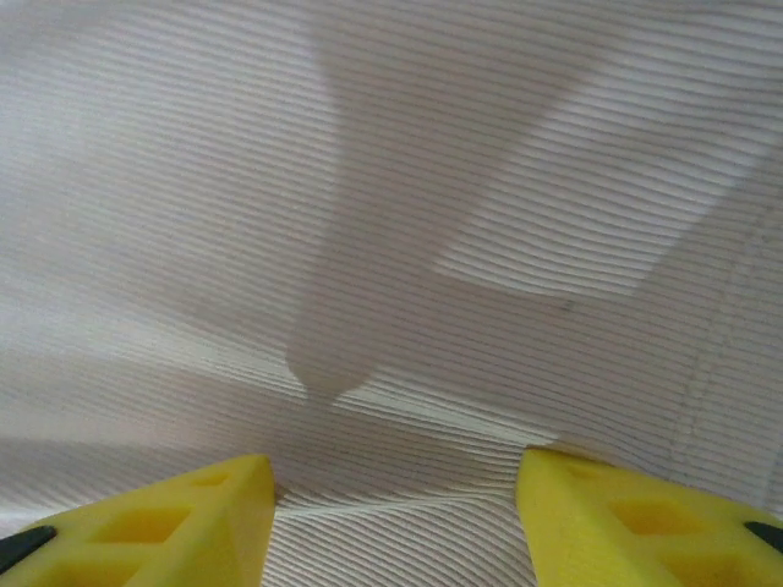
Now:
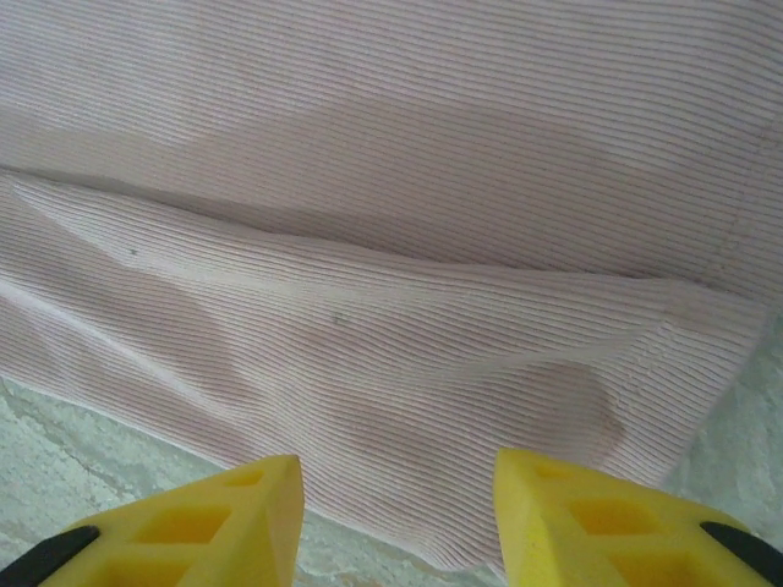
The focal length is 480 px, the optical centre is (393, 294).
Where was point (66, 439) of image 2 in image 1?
out of view
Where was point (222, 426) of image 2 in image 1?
out of view
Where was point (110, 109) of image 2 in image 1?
out of view
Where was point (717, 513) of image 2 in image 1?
on the gripper
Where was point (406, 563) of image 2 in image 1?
out of view
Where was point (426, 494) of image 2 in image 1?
out of view
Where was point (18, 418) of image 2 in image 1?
out of view
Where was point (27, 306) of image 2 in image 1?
out of view
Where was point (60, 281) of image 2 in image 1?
out of view
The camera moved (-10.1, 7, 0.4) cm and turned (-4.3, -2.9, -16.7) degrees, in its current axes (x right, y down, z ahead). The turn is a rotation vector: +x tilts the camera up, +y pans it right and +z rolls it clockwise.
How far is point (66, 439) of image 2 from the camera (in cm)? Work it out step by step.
Match in image 1: out of view, so can't triangulate
Estimated depth ≈ 17.5 cm
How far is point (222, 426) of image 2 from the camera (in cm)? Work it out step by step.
Match in image 1: out of view, so can't triangulate
Estimated depth ≈ 15.6 cm
